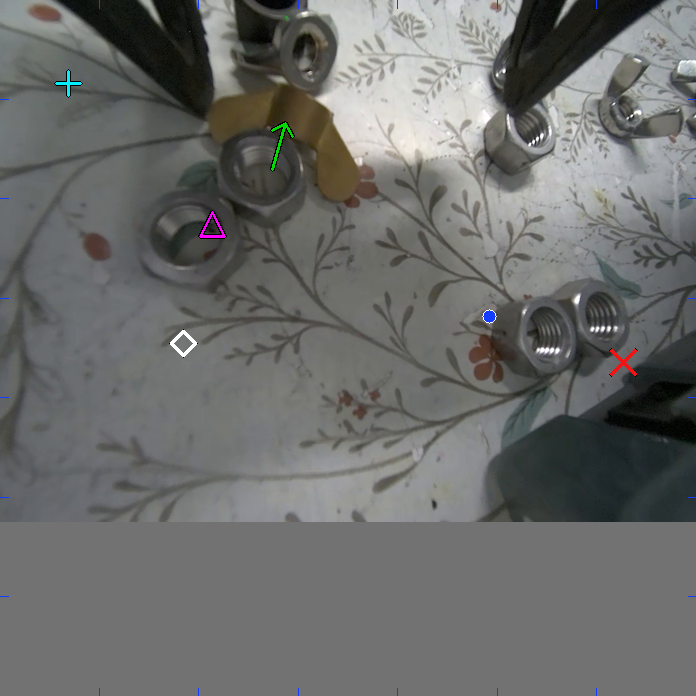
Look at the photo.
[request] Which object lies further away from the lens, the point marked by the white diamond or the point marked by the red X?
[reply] The point marked by the red X
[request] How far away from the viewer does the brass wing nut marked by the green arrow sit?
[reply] 3.5 inches
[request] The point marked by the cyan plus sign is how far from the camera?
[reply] 3.6 inches
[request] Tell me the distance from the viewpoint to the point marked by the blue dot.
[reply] 4.1 inches
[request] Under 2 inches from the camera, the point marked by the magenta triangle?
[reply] No
